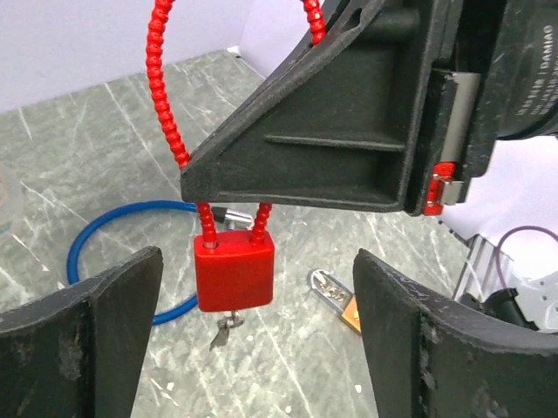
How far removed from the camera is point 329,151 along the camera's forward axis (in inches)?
5.52

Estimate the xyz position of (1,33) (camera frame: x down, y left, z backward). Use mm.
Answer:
(-225, 356, -472)

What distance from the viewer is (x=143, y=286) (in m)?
0.13

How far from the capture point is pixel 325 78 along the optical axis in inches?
5.06

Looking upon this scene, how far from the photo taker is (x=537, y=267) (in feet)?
2.58

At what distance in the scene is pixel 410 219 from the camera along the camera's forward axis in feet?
2.51

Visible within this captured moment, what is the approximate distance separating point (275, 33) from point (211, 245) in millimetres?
823

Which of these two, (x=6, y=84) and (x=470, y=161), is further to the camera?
(x=6, y=84)

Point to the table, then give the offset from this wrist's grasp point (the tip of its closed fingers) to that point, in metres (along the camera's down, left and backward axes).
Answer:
(61, 157), offset (-0.093, 0.304, -0.384)

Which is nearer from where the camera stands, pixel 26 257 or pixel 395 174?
pixel 395 174

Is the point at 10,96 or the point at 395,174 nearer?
the point at 395,174

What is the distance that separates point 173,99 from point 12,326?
2.259ft

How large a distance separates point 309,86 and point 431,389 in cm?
9.6

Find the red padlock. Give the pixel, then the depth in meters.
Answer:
[233, 276], 0.154 meters

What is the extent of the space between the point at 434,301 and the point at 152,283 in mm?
94

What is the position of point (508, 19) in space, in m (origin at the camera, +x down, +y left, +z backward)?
(-0.055, -0.067, -0.110)

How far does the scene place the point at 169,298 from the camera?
0.47m

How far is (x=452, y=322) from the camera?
0.08 meters

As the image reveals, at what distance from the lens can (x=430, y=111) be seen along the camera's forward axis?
0.407 ft
